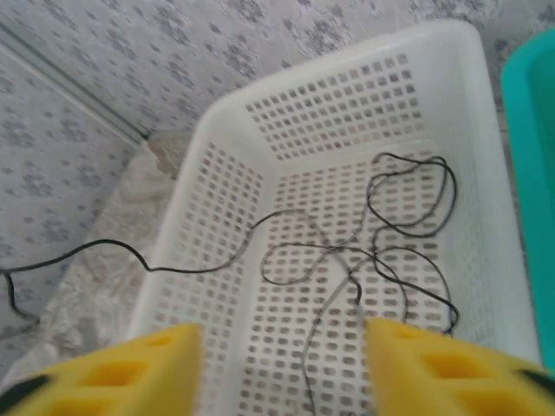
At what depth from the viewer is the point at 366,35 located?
1.004ft

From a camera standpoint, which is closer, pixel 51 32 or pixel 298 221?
pixel 298 221

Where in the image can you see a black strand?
(103,242)

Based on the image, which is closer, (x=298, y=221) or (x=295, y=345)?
(x=295, y=345)

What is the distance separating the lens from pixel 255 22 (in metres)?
0.339

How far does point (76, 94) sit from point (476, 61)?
0.628m

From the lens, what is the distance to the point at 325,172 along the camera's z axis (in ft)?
1.221

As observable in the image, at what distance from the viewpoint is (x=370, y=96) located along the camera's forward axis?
310 mm

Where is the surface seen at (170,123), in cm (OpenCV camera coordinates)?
(-20.1, -15.8, 62.8)

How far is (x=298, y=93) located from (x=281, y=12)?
76 millimetres

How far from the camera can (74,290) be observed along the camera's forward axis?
1.757 ft

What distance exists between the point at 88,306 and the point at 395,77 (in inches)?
19.88

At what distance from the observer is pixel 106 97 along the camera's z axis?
0.615 meters

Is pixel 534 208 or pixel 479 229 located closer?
pixel 534 208

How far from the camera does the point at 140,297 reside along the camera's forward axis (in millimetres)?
278

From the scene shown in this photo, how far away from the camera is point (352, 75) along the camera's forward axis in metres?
0.299

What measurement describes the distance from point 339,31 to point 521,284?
0.859 feet

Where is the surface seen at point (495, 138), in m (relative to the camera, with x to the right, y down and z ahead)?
(0.121, -0.039, 0.187)
